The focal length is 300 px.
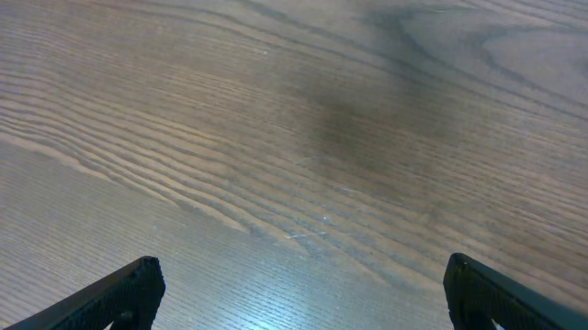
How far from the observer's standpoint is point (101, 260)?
29.3cm

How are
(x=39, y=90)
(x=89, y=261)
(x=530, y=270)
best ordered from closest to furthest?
(x=530, y=270)
(x=89, y=261)
(x=39, y=90)

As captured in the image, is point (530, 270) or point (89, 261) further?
point (89, 261)

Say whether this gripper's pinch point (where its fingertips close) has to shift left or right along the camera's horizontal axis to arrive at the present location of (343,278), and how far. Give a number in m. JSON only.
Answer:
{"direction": "right", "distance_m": 0.043}

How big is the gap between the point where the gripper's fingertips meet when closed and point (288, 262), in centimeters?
18.7

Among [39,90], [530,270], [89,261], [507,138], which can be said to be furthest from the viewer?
[39,90]

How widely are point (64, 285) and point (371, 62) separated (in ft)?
1.246

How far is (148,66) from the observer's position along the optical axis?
1.091 ft

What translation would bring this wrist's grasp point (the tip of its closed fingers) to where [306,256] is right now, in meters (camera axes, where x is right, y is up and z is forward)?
(0.010, -0.049, 0.178)

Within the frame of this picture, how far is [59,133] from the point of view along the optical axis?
328mm

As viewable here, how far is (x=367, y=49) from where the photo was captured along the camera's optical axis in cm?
30.7

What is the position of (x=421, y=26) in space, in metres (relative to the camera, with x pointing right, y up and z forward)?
(0.129, 0.145, 0.306)

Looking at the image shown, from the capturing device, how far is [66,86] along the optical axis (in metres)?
0.339

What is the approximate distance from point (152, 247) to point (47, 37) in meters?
0.293

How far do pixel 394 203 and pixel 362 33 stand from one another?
0.179 meters

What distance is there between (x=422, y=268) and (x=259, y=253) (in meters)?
0.146

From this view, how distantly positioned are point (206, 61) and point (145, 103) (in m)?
0.080

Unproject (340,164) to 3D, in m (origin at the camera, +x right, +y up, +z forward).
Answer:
(0.042, 0.001, 0.287)

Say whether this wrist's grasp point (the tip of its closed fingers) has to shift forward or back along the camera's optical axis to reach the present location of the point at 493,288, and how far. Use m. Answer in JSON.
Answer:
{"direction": "back", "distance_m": 0.024}

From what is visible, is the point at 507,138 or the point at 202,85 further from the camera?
the point at 202,85

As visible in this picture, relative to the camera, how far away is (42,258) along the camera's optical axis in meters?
0.300

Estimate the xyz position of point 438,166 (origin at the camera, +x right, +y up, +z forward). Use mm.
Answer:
(132, -1, 276)

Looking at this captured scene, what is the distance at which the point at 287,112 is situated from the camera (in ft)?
0.996

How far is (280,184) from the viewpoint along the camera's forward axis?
0.949 ft

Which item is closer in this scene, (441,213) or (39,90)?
(441,213)

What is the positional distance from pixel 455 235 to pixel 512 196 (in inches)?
2.45

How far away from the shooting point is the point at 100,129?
323mm
